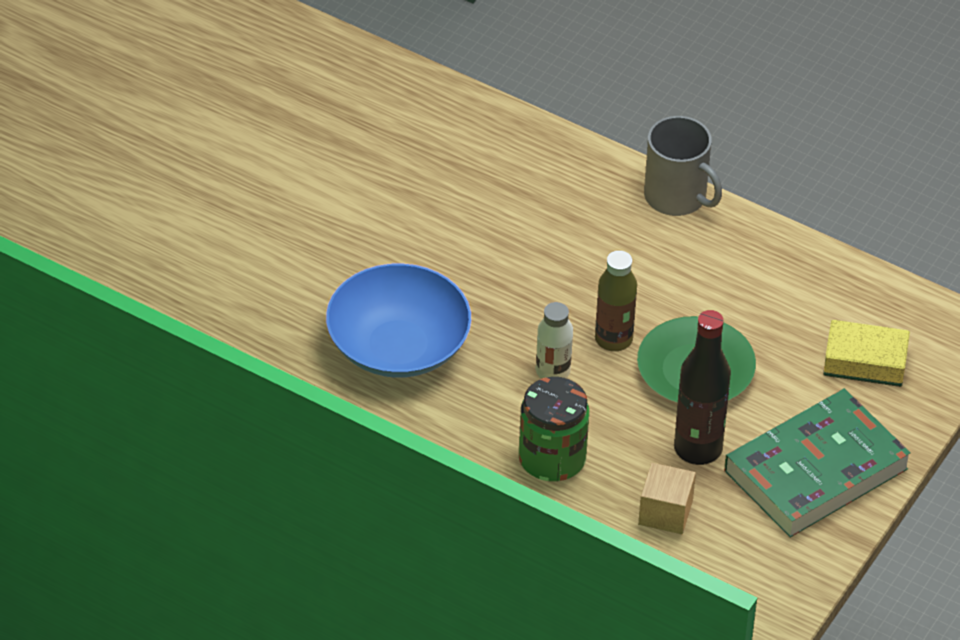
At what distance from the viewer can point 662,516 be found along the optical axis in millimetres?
4909

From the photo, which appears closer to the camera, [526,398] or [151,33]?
[526,398]

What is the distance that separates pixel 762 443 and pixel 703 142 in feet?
1.533

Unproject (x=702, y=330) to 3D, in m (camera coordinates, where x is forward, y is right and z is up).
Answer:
(4.842, 0.261, -0.012)

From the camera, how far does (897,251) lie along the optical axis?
6498 millimetres

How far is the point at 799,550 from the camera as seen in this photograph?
193.42 inches

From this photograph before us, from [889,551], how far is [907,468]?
1112mm

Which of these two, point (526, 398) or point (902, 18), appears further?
point (902, 18)

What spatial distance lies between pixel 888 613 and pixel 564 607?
4.789 ft

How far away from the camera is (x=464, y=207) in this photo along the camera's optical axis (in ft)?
17.297

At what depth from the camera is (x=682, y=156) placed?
17.386 ft

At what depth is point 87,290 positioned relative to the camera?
15.595 feet

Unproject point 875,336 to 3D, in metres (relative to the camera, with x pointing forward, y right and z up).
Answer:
(5.092, 0.487, -0.020)

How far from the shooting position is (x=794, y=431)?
16.386 feet

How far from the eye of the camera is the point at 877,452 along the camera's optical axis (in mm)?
4976

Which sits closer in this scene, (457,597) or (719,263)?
(457,597)

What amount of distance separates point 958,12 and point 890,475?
2025mm
